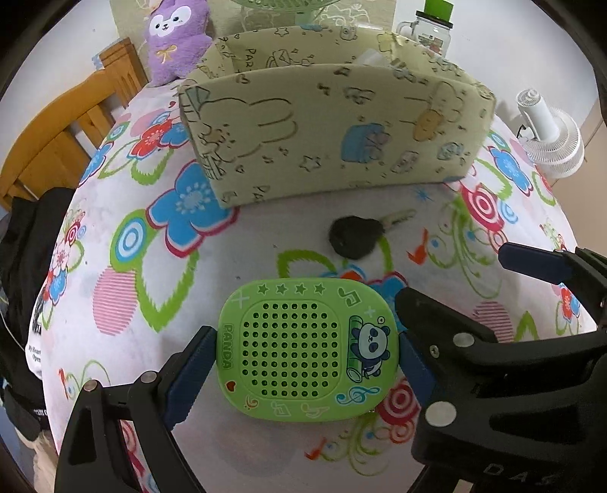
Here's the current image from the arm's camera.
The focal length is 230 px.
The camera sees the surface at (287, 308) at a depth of 114 millimeters.
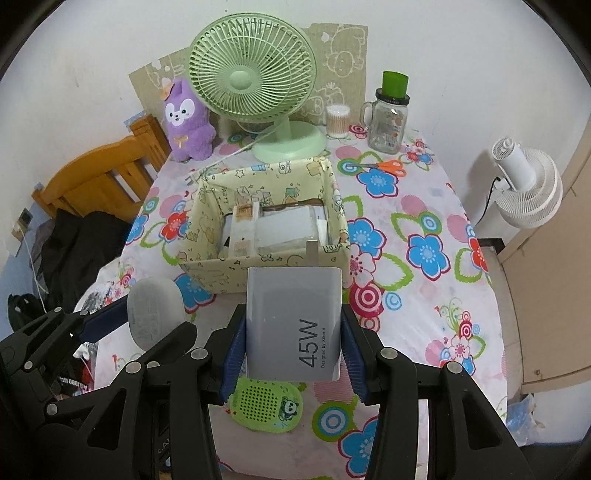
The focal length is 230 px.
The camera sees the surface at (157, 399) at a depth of 62 millimeters.
